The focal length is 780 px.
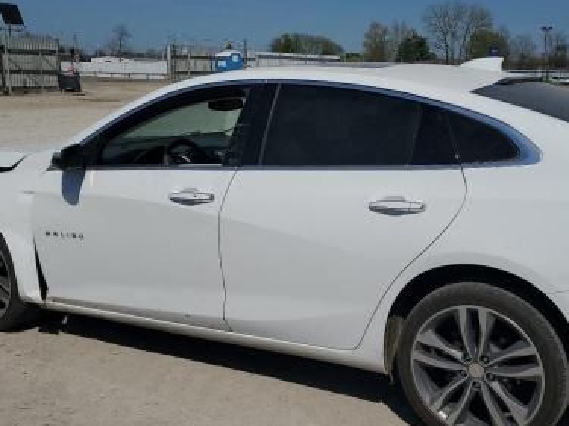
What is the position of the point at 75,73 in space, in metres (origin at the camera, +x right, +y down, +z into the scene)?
(-9.59, -6.40, 37.74)

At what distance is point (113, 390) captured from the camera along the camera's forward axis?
4.10m

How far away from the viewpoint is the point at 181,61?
1720 inches

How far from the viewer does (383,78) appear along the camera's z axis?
3.65 metres

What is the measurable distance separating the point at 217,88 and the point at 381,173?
1101 mm

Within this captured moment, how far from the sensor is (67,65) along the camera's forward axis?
125 feet

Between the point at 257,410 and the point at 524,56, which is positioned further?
the point at 524,56

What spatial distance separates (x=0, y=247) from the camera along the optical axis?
479 centimetres

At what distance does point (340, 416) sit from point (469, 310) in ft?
3.02

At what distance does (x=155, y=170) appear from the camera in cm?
416

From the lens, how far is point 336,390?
13.2 feet

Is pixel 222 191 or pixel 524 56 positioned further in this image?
pixel 524 56

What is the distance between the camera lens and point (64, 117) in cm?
2196

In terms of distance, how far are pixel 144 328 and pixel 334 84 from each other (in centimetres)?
191

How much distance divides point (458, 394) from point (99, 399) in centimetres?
182

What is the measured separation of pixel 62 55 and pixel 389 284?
38.0 m

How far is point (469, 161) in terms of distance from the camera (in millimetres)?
3284

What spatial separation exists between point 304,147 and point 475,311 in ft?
3.77

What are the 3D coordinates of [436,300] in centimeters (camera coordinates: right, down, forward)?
(65, 37, 327)

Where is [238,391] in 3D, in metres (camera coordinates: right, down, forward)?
(-0.23, 0.92, 4.02)

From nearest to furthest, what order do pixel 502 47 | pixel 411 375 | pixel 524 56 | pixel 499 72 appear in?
pixel 411 375 → pixel 499 72 → pixel 502 47 → pixel 524 56

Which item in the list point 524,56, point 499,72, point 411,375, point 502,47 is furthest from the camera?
point 524,56

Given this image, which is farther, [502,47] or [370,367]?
[502,47]
